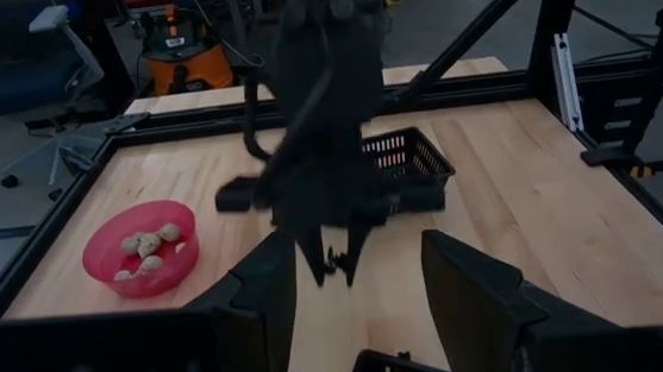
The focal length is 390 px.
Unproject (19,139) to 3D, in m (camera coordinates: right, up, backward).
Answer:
(-2.015, 0.301, -2.539)

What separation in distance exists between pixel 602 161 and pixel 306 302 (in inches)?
16.71

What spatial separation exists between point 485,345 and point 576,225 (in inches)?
16.74

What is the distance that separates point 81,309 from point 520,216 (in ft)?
1.63

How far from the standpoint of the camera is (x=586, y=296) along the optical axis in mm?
354

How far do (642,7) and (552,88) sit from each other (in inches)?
139.12

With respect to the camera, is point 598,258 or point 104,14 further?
point 104,14

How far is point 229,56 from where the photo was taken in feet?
9.10

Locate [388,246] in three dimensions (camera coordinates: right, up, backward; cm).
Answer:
(6.4, -6.8, -43.0)

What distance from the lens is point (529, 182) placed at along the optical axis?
484mm

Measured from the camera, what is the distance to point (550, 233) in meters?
0.42

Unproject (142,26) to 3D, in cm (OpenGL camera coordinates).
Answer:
(-124.6, 105.2, -255.9)

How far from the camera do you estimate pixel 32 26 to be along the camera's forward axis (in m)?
1.66

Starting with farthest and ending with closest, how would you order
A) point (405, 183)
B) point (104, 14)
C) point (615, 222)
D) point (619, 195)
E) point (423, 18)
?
point (423, 18), point (104, 14), point (619, 195), point (615, 222), point (405, 183)

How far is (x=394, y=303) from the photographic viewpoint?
0.37m

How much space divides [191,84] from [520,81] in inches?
84.13

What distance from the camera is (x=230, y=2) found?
9.560 ft

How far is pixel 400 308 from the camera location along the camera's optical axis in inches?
14.54

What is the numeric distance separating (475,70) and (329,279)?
1.761 feet

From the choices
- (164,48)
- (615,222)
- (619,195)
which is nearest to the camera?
(615,222)

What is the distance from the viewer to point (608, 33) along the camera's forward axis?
2.76 metres

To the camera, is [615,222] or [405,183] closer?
[405,183]

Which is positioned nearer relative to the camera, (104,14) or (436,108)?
(436,108)
